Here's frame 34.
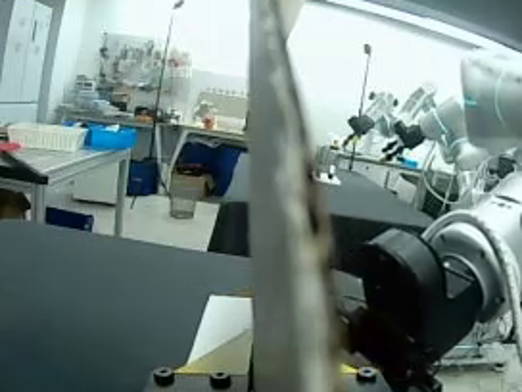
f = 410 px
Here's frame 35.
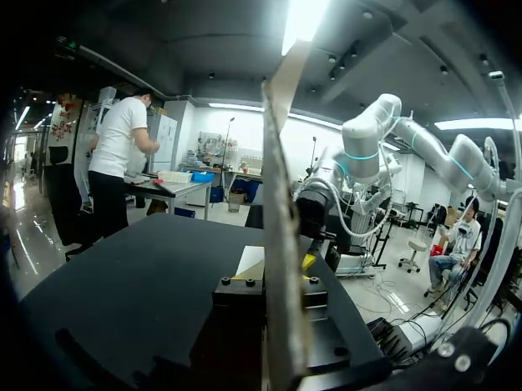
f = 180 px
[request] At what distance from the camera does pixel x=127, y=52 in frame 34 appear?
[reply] About 4.41 m.
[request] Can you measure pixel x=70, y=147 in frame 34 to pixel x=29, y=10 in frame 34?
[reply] I get 2.57 m.
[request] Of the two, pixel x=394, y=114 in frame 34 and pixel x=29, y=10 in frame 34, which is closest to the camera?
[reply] The closer one is pixel x=394, y=114 in frame 34.
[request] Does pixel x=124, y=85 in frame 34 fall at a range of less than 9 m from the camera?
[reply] Yes.
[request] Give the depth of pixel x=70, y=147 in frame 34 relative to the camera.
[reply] Somewhere near 1.64 m.
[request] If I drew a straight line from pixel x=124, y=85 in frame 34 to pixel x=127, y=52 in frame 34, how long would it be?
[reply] 0.40 m
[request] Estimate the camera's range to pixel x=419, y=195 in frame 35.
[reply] About 3.65 m.
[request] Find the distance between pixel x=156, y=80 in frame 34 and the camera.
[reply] Maybe 4.49 m.
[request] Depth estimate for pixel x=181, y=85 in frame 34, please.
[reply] It's about 4.52 m away.
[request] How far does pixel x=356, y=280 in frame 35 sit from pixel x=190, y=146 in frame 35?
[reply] It's about 4.81 m.
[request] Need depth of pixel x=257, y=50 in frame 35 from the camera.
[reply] The camera is 2.47 m from pixel x=257, y=50 in frame 35.
